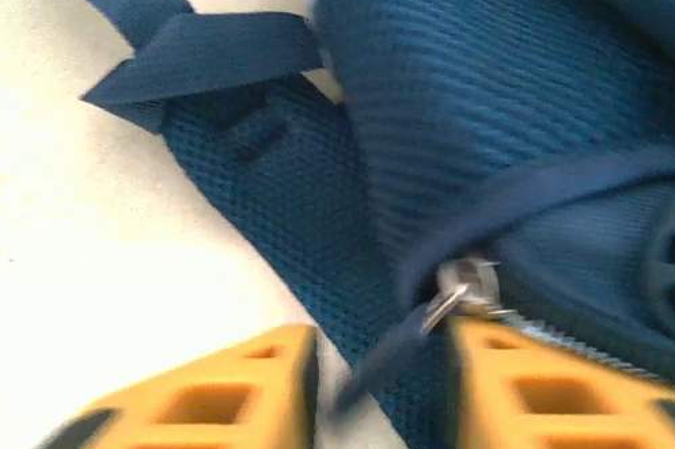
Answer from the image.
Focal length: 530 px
Q: How far forward, along the gripper's axis, is the bag seen at (x=648, y=163) from the tips of the jaws? Report lengths in centimetres. Reply in plain English.
A: The bag seen at (x=648, y=163) is 1.1 cm ahead.
Q: In the gripper frame, what is the left/right and up/down move toward the bag seen at (x=648, y=163)? Report lengths in centimetres. Reply in plain English.
A: Needs 4.6 cm to the right and 3.0 cm up to point at the bag seen at (x=648, y=163).
